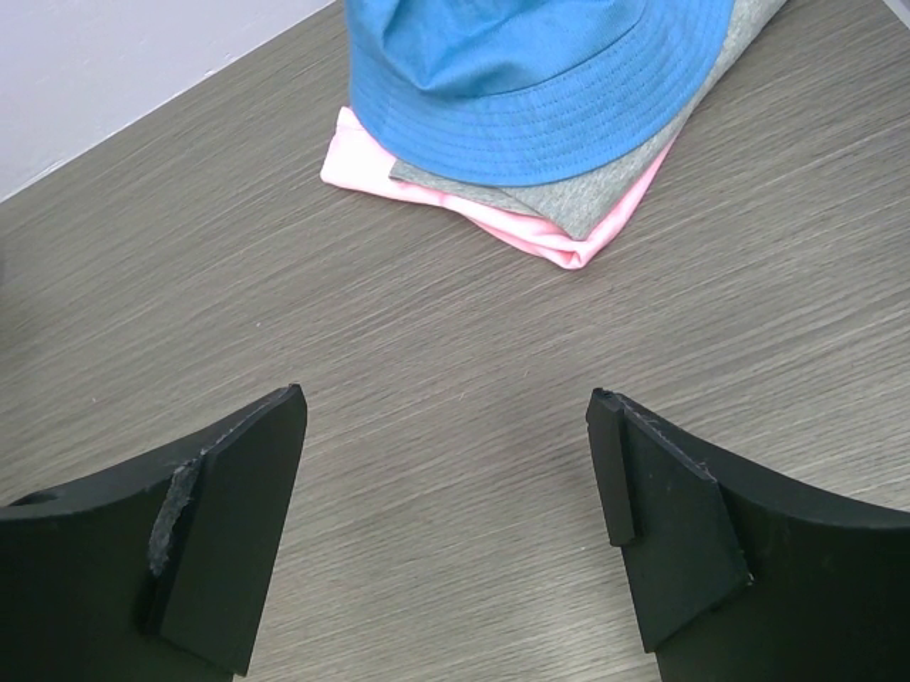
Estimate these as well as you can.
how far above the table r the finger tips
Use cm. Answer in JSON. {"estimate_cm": 15.6}
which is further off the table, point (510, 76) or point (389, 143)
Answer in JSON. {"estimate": "point (510, 76)"}
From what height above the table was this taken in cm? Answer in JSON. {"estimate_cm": 29.4}
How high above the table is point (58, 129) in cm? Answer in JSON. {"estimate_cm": 2.9}
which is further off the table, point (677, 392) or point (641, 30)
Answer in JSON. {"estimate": "point (641, 30)"}
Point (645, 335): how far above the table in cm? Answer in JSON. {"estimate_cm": 0.0}
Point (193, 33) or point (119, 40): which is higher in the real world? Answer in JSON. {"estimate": "point (119, 40)"}
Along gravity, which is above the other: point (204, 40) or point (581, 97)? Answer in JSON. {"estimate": "point (581, 97)"}
